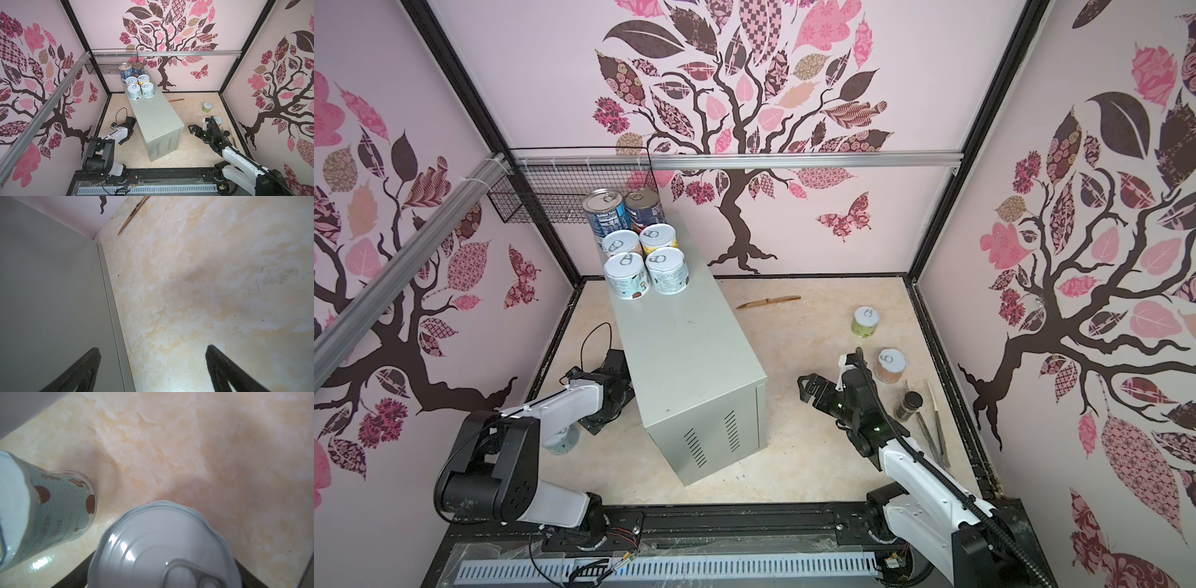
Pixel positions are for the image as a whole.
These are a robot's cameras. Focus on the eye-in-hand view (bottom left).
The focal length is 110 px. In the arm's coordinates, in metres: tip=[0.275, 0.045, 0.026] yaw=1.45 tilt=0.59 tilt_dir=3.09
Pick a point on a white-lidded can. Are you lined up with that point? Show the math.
White-lidded can: pixel (161, 544)
Spot straight below the gripper: (157, 548)
Offset right in the image ≈ 0.003 m
Offset up in the image ≈ 0.016 m
Image right, in the arm's axes = (cos(yaw), sin(yaw)) = (cos(1.45), sin(1.45)) = (0.121, 0.993)
Image up, in the arm's axes = (-sin(yaw), cos(yaw)) = (-0.993, 0.121)
Move = offset right × image right + offset up × image up = 0.003 × (0.121, 0.993) + 0.016 × (-0.993, 0.121) = (-0.016, 0.005) m
New position = tip + move = (0.275, 0.045) + (-0.016, 0.005) = (0.259, 0.050) m
Length of the move = √((-0.016)² + 0.005²) = 0.017 m
Lined up (within 0.02 m)? 0.017 < 0.02, so yes
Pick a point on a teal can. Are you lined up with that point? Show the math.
Teal can: pixel (55, 510)
Spot straight below the gripper: (157, 548)
Offset right in the image ≈ -0.069 m
Offset up in the image ≈ 0.032 m
Image right, in the arm's axes = (cos(yaw), sin(yaw)) = (cos(1.45), sin(1.45)) = (0.121, 0.993)
Image up, in the arm's axes = (-sin(yaw), cos(yaw)) = (-0.993, 0.121)
Move = offset right × image right + offset up × image up = -0.069 × (0.121, 0.993) + 0.032 × (-0.993, 0.121) = (-0.040, -0.065) m
New position = tip + move = (0.275, 0.045) + (-0.040, -0.065) = (0.235, -0.020) m
Length of the move = √((-0.040)² + (-0.065)²) = 0.076 m
Lined up (within 0.02 m)? 0.076 ≥ 0.02, so no
